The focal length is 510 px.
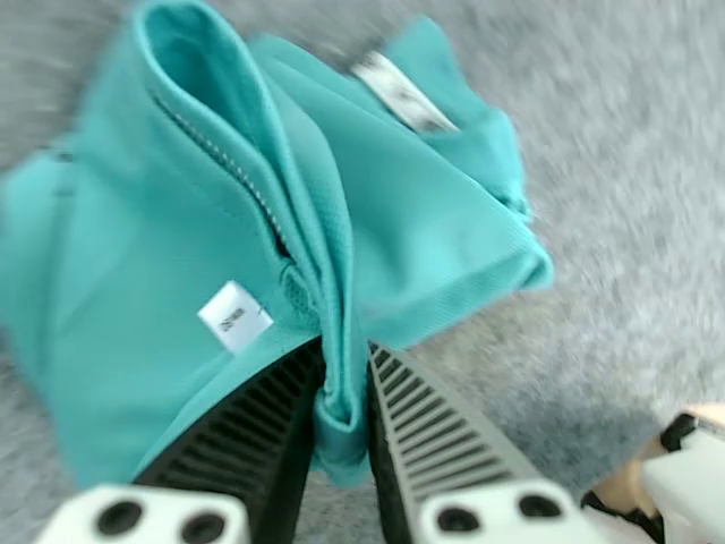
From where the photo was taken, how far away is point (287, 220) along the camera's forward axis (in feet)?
0.425

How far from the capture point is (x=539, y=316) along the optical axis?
0.198 m

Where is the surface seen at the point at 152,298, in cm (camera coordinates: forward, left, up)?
(15.0, 5.9, -0.9)

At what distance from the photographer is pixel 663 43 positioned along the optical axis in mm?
182

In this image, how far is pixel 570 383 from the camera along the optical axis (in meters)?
0.204

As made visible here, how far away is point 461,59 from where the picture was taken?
0.177 metres

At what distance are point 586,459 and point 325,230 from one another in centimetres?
15.7

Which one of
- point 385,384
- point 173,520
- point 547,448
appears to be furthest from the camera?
point 547,448

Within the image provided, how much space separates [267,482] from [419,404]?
0.104ft

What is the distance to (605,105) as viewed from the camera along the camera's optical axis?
0.184m

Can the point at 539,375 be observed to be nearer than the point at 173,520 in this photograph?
No

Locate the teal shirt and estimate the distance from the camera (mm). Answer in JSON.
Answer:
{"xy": [171, 261], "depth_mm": 150}

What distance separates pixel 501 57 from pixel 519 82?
0.035ft

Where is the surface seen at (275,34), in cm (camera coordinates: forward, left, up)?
(16.9, 2.6, 7.6)

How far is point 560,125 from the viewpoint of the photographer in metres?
0.184

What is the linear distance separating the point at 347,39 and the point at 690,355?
17.9 centimetres

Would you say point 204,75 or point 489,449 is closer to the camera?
point 489,449

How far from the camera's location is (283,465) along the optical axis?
0.092m
